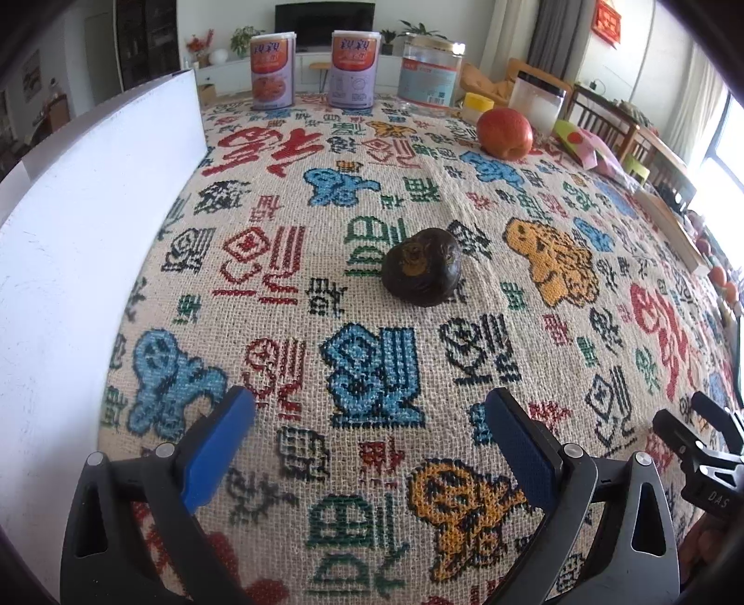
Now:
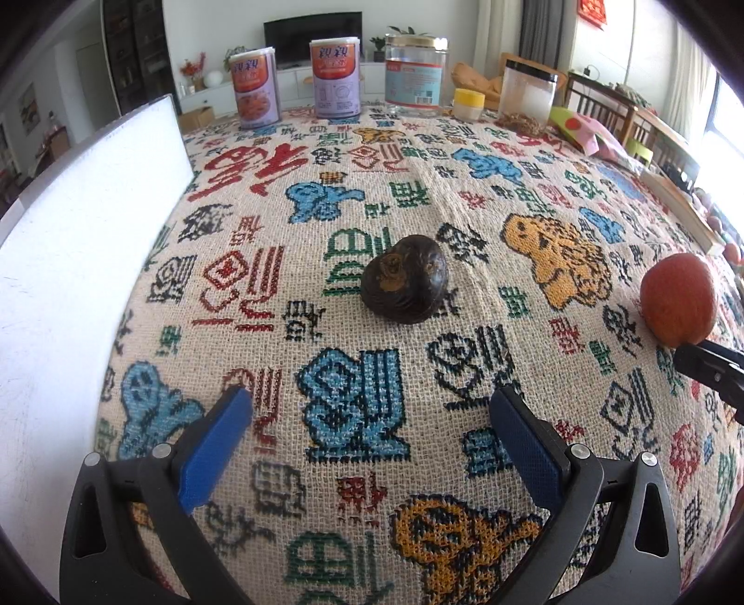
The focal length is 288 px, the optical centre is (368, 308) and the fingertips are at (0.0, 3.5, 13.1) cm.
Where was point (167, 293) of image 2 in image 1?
[184, 263]
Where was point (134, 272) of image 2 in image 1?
[148, 242]
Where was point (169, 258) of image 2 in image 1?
[185, 229]
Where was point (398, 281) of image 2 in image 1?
[419, 267]
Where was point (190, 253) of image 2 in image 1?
[208, 226]
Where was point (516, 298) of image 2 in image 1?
[515, 293]
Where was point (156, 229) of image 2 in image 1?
[170, 200]
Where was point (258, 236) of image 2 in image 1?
[278, 215]
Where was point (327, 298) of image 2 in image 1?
[348, 278]
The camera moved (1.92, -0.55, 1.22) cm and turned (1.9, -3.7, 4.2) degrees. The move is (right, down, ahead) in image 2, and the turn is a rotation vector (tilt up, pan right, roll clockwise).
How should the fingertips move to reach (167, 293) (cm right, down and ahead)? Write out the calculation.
Match in image 1: (184, 263)
Lens distortion: too large to triangulate
Depth ≈ 14.7 cm
Right of the camera ≈ -12.5 cm
Down from the camera ≈ -0.9 cm
From the fingertips = (right, down, depth) - fingertips = (-12.5, -0.9, 14.7) - (0.0, 3.5, 13.1) = (-12.5, -4.4, 1.6) cm
Would closing now pinch that exact spot? no
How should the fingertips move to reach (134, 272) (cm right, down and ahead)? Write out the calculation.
Match in image 1: (148, 242)
Lens distortion: too large to triangulate
Depth ≈ 15.1 cm
Right of the camera ≈ -16.4 cm
Down from the camera ≈ -2.5 cm
From the fingertips = (right, down, depth) - fingertips = (-16.4, -2.5, 15.1) - (0.0, 3.5, 13.1) = (-16.4, -6.0, 2.0) cm
Would closing now pinch that exact spot? no
